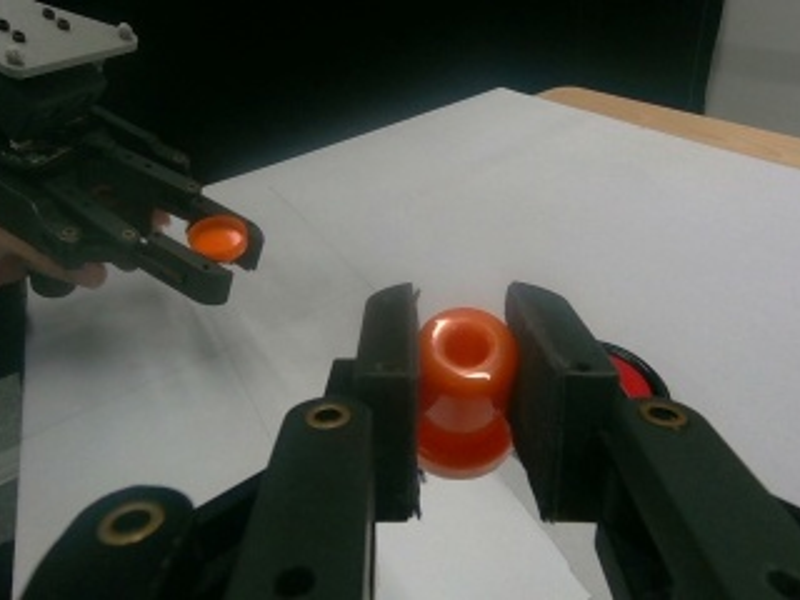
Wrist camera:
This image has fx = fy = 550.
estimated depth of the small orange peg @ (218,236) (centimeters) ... 25.5
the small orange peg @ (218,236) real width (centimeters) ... 2.6
